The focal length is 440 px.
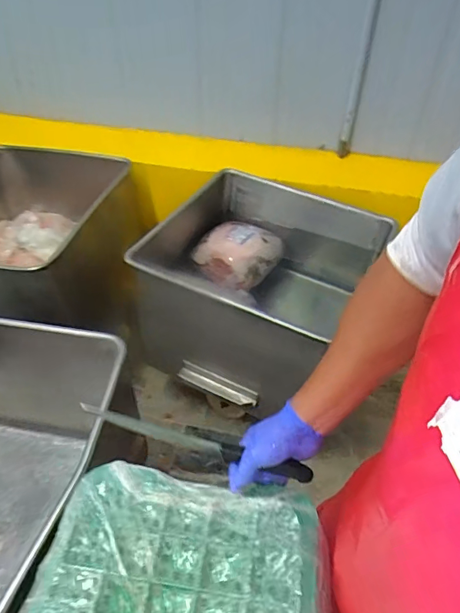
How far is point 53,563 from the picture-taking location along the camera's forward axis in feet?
1.967

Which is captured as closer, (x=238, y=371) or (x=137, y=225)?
(x=238, y=371)

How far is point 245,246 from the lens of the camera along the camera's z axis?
1518mm

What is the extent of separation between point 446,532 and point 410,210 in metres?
1.360

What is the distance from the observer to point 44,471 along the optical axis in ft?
4.278

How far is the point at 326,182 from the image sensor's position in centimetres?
150.7

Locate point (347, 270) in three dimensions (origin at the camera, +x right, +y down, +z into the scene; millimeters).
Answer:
(417, -126, 1575)

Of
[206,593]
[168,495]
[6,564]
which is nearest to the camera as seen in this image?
[206,593]

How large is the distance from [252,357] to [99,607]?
79.4 centimetres

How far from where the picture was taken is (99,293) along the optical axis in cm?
158.5

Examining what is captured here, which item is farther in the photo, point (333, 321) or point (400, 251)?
point (333, 321)

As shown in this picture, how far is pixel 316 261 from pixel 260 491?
108.4cm

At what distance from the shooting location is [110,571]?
0.589 m

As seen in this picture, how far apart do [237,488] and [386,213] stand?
1.139 meters

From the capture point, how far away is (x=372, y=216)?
1.481 metres

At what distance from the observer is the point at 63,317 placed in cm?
156.1

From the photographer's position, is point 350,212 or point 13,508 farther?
point 350,212

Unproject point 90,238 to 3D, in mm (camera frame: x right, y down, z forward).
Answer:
(-447, -217, 1420)

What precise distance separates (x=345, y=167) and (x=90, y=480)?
1257 millimetres

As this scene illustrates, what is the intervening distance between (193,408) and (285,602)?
1.127m

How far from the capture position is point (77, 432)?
4.373 feet

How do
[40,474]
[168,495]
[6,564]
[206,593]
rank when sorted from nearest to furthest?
[206,593], [168,495], [6,564], [40,474]

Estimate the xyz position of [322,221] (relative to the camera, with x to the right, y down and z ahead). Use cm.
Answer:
(32.4, -29.9, 156.2)
